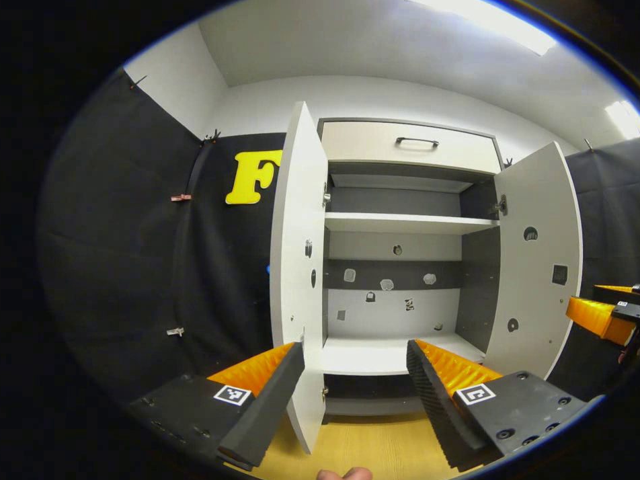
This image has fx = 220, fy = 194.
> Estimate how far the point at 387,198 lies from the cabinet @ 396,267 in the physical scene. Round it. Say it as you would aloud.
Twenty-nine centimetres
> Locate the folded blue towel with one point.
No folded blue towel in view
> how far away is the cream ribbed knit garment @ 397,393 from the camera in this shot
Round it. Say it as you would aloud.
No cream ribbed knit garment visible
